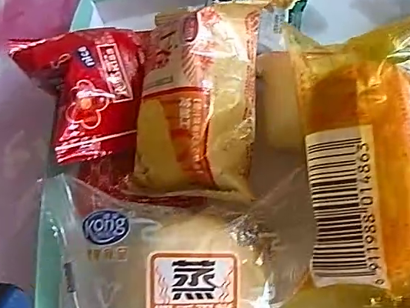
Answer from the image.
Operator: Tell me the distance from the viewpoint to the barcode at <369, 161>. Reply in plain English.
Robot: About 13.2 centimeters.
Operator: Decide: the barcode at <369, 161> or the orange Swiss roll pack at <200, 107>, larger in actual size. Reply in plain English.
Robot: The orange Swiss roll pack, at its longest.
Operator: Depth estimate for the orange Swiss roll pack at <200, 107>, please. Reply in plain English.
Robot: 18.0 centimeters, roughly.
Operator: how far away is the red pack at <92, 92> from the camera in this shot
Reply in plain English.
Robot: The red pack at <92, 92> sits about 19.5 centimeters away.
